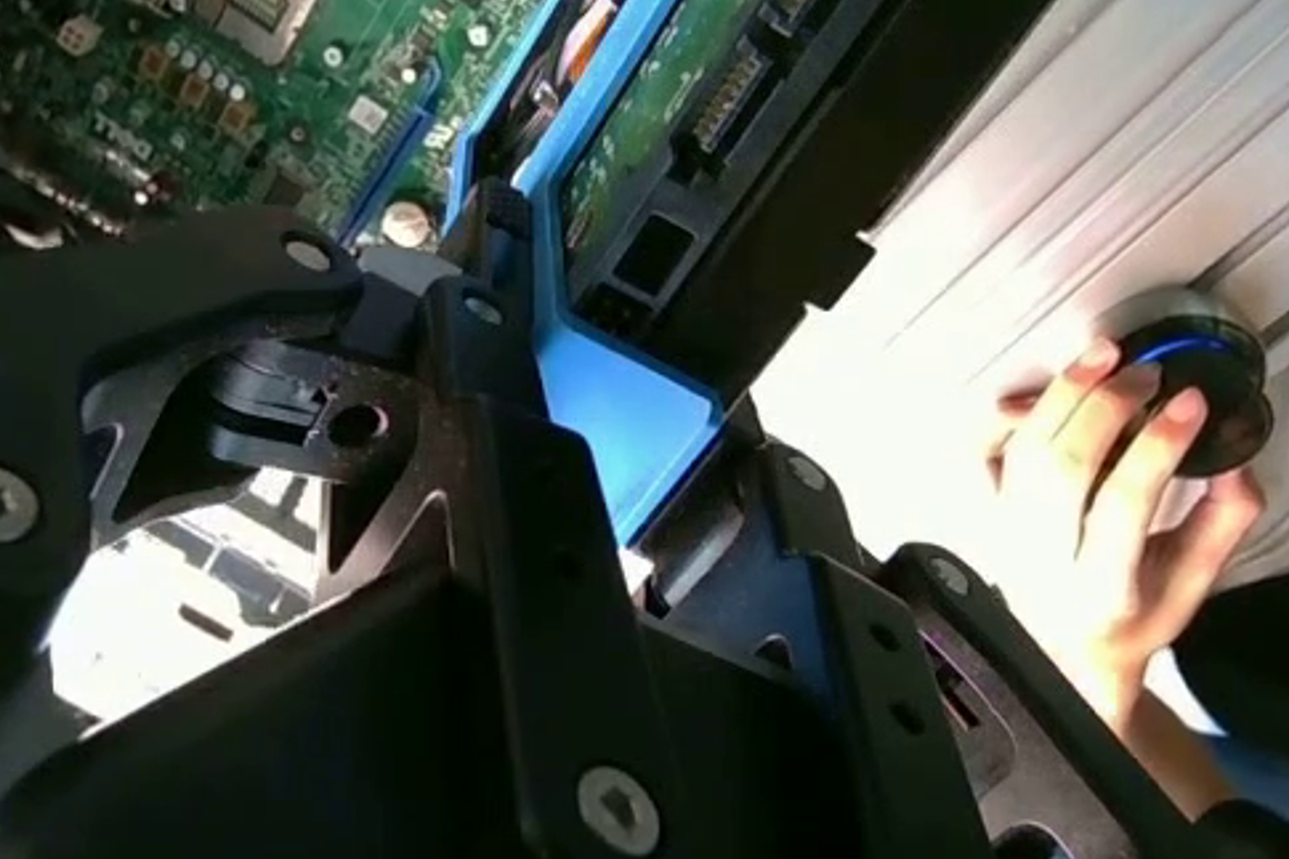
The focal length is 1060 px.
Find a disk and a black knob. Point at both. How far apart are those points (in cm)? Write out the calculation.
Disk: at (750, 14), depth ~ 11.8 cm
Black knob: at (1207, 389), depth ~ 39.8 cm
Gap in the image plane ~ 24.2 cm
Depth gap = 39.8 - 11.8 = 28.0 cm
Straight-line distance = sqrt(gap in the image plane**2 + depth gap**2) = sqrt(24.2**2 + 28.0**2) = 37.0 cm
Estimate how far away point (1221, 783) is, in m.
0.671
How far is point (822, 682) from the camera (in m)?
0.091
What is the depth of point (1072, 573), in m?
0.438
